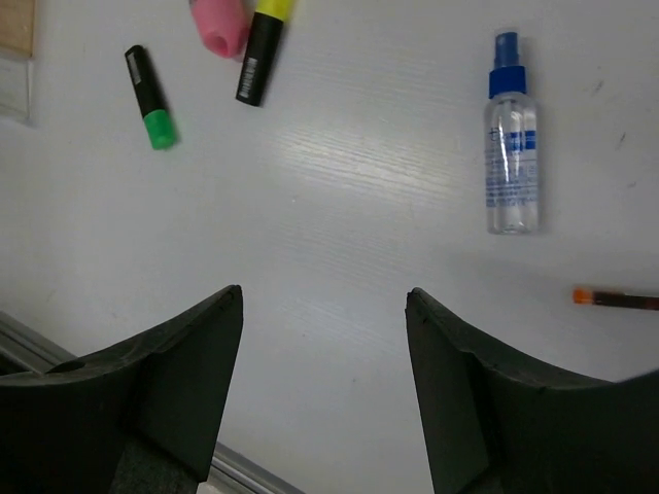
How far away does the yellow highlighter at (261, 57) sit from the point where this was shot?
[A] 13.3 in
[B] 18.9 in
[A]
How far away does the blue-capped bottle at (512, 155) sit from the point where this was shot?
[A] 10.2 in
[B] 4.9 in
[C] 21.1 in
[A]
How far away does the green highlighter at (150, 98) sit from the point where this was shot?
[A] 78.4 in
[B] 45.7 in
[C] 26.6 in
[D] 15.5 in
[D]
